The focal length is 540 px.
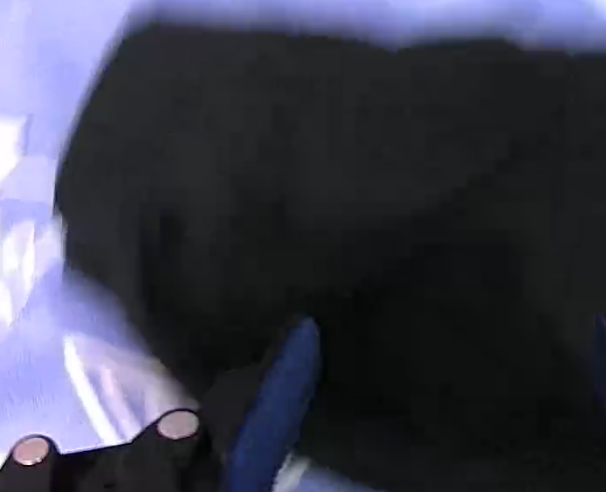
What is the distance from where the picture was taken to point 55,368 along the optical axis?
0.192 metres

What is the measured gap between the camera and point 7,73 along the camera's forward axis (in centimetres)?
26.5

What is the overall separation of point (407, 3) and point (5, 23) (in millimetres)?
249

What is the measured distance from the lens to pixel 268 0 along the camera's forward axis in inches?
11.12

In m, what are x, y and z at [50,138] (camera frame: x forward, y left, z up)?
(0.248, 0.132, 0.049)

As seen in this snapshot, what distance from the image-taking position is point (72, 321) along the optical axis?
0.203m

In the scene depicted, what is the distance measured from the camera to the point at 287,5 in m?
0.280

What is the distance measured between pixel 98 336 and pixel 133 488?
139 millimetres

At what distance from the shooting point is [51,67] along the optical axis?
0.268m

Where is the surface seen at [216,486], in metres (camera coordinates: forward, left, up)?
(0.074, 0.015, -0.035)

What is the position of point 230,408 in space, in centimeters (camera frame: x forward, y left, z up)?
(8.8, 1.3, -2.7)

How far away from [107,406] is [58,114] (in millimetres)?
150

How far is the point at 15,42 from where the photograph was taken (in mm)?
273

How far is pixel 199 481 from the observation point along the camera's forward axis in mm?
76

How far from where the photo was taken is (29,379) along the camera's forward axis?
0.624 ft
